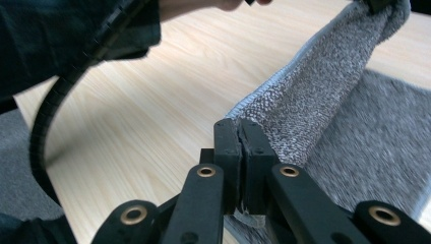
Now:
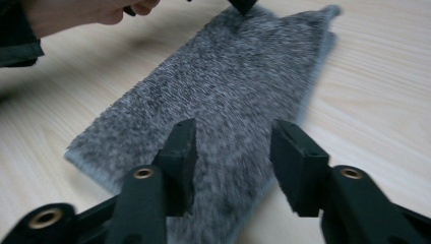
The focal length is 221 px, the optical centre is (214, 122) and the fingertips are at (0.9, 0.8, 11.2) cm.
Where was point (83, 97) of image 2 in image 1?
[184, 142]
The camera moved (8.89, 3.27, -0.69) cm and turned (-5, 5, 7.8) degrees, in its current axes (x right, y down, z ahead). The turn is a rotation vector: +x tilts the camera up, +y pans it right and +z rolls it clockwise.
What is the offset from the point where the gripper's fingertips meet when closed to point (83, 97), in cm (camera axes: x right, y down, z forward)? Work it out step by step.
Match in image 1: (184, 142)
Lens distortion: small
Corrected for the turn = (184, 142) rotated by (5, -5, -7.8) degrees = (166, 128)
Disparity in x = 166 − 83 = 83 px
Pixels from centre = 166 − 214 = -48 px
Depth = (focal length × move right − pixels from centre × move ahead) / disparity = (221 × 8.89 − (-48) × (-0.69)) / 83 = (1964.69 − 33.12) / 83 = 1931.57 / 83 = 23.3 cm
Right of the camera = (x − centre x) × depth / focal length = (83 − 214) × 23.3 / 221 = -13.8 cm
Down from the camera = (y − centre y) × depth / focal length = (97 − 122) × 23.3 / 221 = -2.6 cm
Offset = (right, down, depth) − fingertips = (-13.8, -2.6, 23.3) − (0.9, 0.8, 11.2) = (-14.7, -3.4, 12.1) cm
Between the fingers? no
